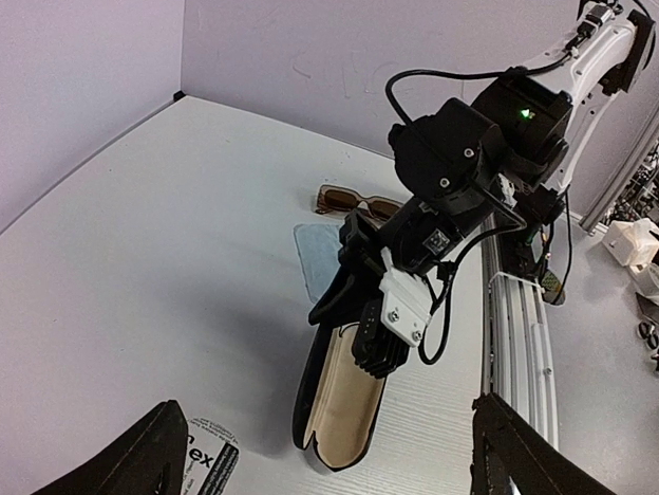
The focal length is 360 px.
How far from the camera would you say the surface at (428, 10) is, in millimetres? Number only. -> 558
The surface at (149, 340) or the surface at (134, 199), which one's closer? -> surface at (149, 340)
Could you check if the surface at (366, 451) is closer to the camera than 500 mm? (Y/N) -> Y.
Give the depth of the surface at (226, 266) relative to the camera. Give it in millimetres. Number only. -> 455
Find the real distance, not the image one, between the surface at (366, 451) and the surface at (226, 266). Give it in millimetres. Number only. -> 282
